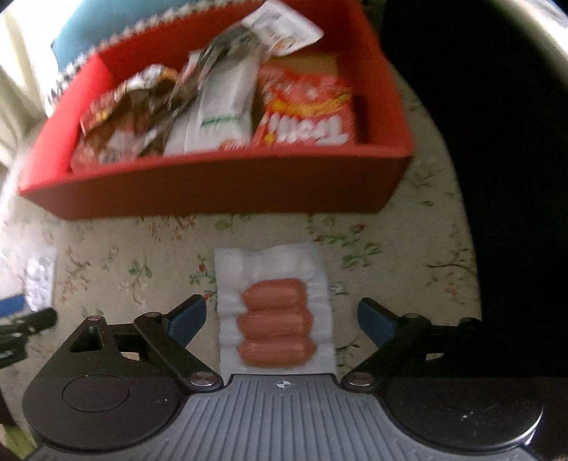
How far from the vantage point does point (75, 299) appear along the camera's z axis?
175 mm

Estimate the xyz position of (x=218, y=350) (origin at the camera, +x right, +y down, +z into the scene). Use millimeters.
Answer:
(-40, 71, 156)

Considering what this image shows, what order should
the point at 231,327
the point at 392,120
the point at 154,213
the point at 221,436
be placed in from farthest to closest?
the point at 154,213
the point at 231,327
the point at 392,120
the point at 221,436

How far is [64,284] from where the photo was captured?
180mm

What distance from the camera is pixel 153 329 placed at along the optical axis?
0.262 ft

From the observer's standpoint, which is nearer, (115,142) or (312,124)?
(312,124)

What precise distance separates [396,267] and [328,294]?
0.154 ft

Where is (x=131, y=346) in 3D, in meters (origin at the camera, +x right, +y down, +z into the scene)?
(-0.053, 0.038, 0.077)

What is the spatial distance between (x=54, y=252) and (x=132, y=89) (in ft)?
0.57

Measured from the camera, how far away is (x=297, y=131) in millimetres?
161

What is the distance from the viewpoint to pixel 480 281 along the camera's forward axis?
0.468ft

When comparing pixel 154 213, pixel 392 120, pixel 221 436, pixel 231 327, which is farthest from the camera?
pixel 154 213

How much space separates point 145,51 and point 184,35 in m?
0.05

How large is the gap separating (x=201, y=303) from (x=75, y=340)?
2.57 inches

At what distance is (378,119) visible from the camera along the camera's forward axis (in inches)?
5.28

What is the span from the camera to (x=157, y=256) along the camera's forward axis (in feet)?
0.58

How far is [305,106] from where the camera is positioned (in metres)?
0.16

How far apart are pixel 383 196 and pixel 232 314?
0.11 metres

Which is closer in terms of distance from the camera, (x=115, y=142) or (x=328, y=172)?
(x=328, y=172)

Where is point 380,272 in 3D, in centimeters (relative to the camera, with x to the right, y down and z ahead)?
(6.1, 2.0, 15.7)

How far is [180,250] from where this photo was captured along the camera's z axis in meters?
0.18

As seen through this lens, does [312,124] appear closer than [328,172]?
No

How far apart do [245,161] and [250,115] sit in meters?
0.07
